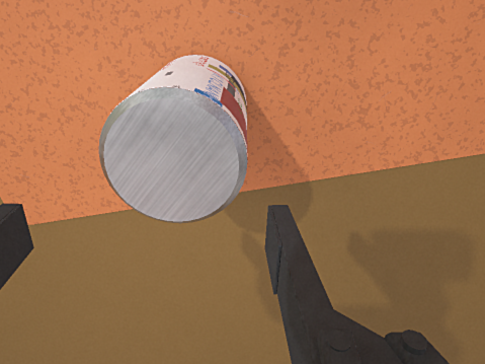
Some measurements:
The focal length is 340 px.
end effector to the can axial - 4.7 cm.
end effector centering move for the can - Right 0.6 cm, up 1.5 cm.
jaw tips to point (420, 281) forward along the approach axis - 15.2 cm.
tool tip to point (484, 299) - 38.1 cm.
L/R offset from the jaws to point (420, 281) - Right 22.4 cm.
